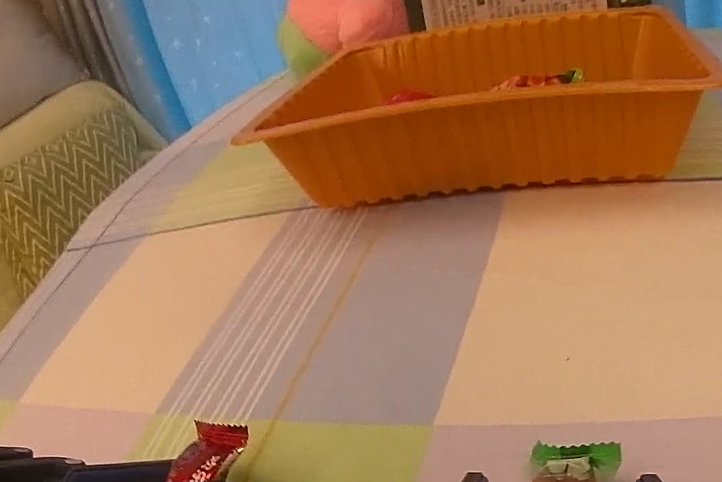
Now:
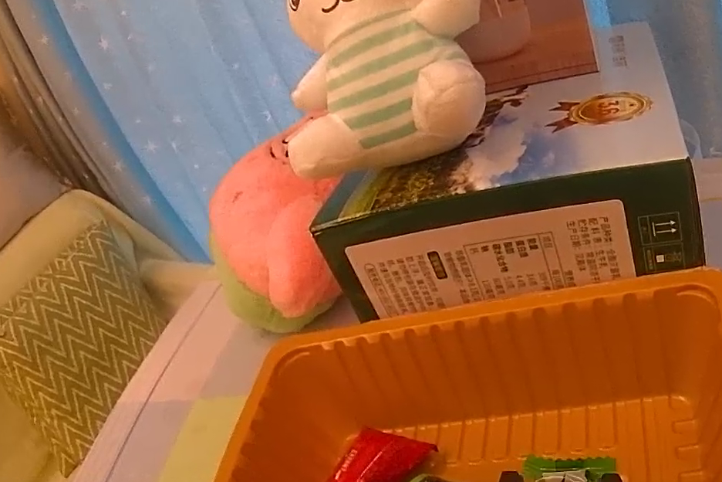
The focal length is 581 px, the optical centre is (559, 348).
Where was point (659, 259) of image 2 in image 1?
[623, 0]
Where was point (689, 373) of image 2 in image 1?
[639, 64]
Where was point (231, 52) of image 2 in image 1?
out of view
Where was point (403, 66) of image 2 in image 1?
out of view
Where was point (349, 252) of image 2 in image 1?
out of view
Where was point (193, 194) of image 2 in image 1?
[205, 91]
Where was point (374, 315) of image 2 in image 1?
[424, 29]
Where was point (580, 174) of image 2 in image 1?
out of view
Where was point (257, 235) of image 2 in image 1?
[331, 6]
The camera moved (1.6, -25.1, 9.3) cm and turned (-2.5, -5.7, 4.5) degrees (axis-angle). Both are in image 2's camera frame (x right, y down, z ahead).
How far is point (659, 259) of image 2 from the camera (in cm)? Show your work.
Match in image 1: (623, 0)
Lens distortion: too large to triangulate
Estimated depth ≈ 28.5 cm
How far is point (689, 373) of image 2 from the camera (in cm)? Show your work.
Match in image 1: (639, 64)
Lens distortion: too large to triangulate
Estimated depth ≈ 29.7 cm
